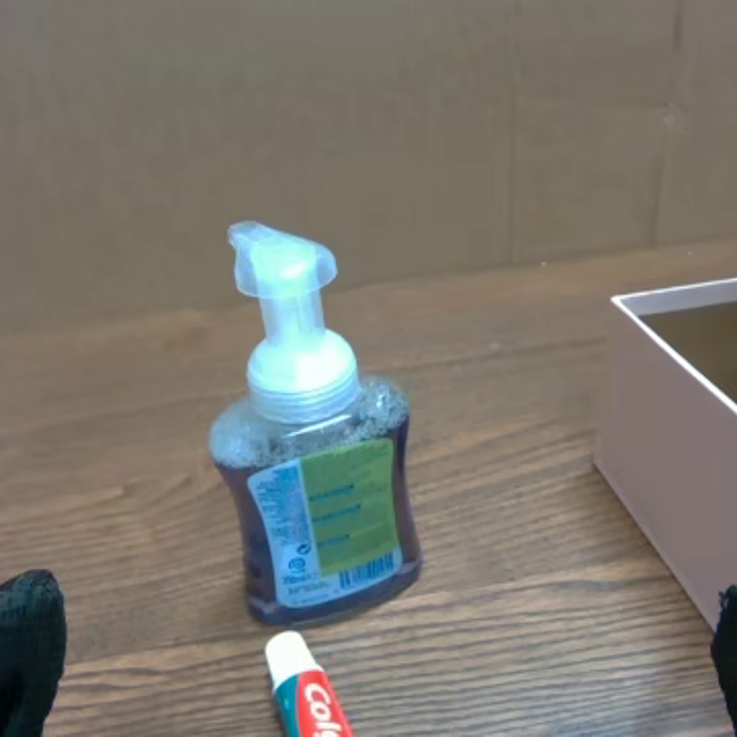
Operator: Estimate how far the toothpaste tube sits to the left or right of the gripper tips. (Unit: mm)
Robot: 33 mm to the left
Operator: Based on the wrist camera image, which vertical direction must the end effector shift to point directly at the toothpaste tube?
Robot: down
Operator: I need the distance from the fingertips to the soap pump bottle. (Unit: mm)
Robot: 160 mm
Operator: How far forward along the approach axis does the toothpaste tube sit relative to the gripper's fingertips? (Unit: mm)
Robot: 97 mm
